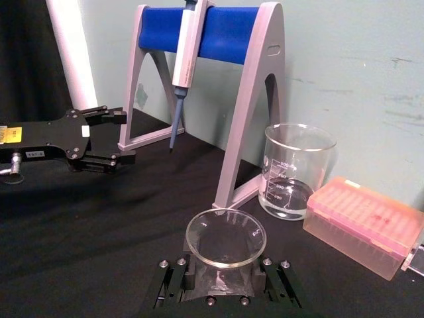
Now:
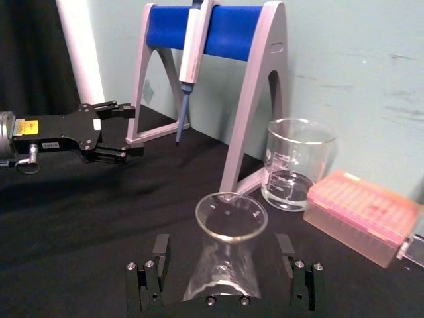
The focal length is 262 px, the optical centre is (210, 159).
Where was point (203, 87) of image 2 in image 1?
[198, 91]
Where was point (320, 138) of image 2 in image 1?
[319, 144]
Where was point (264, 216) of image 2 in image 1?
[262, 235]
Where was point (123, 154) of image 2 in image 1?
[113, 163]
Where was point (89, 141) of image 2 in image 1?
[76, 149]
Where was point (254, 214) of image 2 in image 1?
[252, 234]
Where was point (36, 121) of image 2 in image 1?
[20, 128]
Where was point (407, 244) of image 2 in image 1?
[412, 255]
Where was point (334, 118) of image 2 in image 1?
[333, 123]
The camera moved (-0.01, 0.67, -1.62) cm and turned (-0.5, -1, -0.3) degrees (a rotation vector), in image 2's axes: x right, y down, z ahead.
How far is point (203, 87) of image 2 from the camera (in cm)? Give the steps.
In image 1: (198, 91)
Lens distortion: small
Without the rotation = (198, 91) rotated by (0.5, 1, 0.3) degrees = (203, 89)
Disparity in y = 89 - 87 = 2 px, too small to triangulate
Estimated depth ≈ 58.8 cm
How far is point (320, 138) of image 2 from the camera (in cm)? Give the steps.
In image 1: (319, 144)
Lens distortion: small
Without the rotation = (319, 144) rotated by (0.5, 1, 0.3) degrees = (325, 142)
Disparity in x = 325 - 320 = 5 px, too small to triangulate
Estimated depth ≈ 38.3 cm
